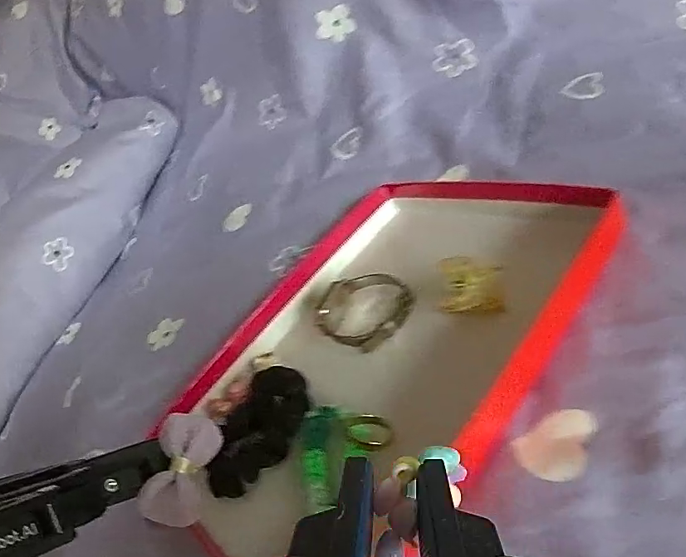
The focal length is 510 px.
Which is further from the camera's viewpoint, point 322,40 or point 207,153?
point 207,153

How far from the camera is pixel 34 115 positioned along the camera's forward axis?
784mm

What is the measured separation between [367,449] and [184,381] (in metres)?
0.202

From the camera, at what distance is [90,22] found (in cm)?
71.1

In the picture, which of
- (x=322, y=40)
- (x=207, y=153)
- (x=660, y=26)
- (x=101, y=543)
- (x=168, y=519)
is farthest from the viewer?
(x=207, y=153)

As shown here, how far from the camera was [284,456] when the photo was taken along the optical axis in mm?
280

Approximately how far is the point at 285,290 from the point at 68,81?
717 mm

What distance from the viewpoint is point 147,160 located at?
718mm

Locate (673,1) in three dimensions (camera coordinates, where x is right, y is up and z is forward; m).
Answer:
(0.283, 0.262, 0.339)

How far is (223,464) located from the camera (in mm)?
281

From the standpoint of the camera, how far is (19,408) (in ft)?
1.738

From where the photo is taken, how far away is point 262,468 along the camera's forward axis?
28.1 centimetres

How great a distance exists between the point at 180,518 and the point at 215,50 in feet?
2.008

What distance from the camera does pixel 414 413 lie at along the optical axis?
25.8 cm

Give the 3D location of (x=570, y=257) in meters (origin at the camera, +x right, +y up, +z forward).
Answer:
(0.131, 0.014, 0.277)

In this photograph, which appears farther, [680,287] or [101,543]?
[101,543]

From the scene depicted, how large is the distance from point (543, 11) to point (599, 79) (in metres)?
0.105
